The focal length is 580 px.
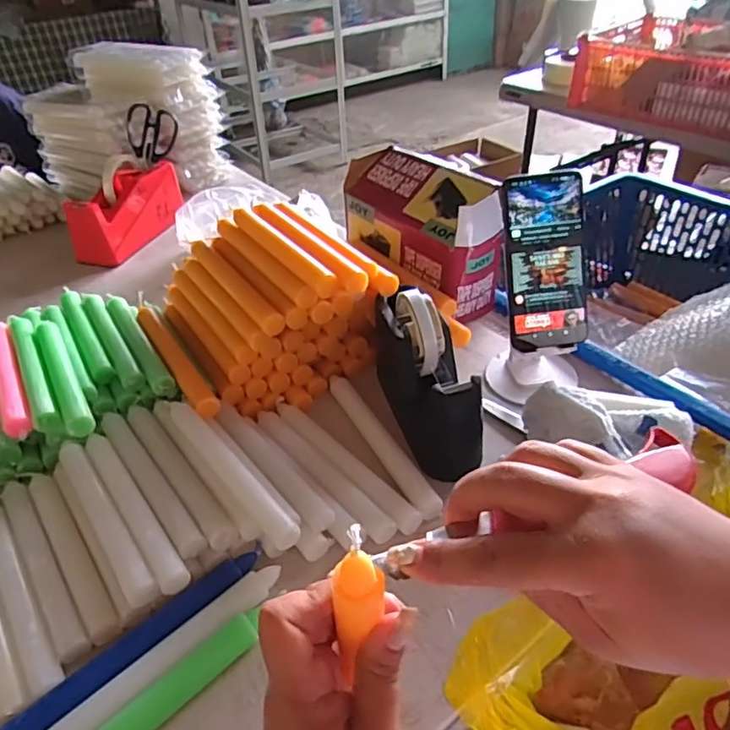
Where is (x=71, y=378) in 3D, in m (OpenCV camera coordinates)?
(-0.284, 0.013, 0.562)

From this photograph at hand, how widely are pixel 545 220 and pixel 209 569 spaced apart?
42.5 cm

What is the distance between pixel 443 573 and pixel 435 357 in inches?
11.91

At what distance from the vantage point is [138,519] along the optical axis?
0.472m

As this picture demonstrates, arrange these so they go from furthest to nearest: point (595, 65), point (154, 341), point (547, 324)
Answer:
point (595, 65) > point (154, 341) > point (547, 324)

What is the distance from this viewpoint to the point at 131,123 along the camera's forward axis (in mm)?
975

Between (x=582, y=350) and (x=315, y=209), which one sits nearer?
(x=582, y=350)

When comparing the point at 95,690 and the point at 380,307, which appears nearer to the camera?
the point at 95,690

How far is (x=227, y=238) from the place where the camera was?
66.6 centimetres

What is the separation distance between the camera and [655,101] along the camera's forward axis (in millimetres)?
1285

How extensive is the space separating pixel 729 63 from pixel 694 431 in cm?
98.6

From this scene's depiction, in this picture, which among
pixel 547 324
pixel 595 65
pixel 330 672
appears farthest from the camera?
pixel 595 65

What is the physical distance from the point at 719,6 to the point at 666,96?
3.137 feet

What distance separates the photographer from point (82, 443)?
546 mm

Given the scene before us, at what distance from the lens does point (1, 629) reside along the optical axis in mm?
425

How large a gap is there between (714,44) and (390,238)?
1013 mm

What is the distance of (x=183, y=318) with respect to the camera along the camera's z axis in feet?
2.239

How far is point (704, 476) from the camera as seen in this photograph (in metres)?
0.524

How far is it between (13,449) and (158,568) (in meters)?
0.227

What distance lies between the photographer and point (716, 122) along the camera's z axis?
120.7 centimetres

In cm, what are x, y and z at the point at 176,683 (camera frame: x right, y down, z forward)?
(-12.9, 21.8, 39.7)

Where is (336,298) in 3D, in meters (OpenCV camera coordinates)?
(-0.028, -0.065, 0.567)

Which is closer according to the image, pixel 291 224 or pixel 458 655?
pixel 458 655
